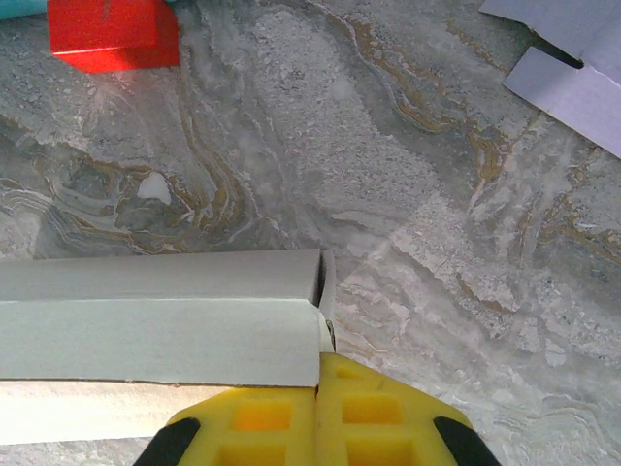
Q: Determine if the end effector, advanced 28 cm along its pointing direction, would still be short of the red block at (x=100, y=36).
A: no
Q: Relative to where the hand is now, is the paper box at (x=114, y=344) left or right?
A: left
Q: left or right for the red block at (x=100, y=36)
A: left
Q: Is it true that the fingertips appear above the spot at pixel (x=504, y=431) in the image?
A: yes
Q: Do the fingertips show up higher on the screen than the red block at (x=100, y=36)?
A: no
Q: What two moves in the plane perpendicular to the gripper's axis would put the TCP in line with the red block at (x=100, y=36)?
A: left 11.3 cm, then up 8.2 cm
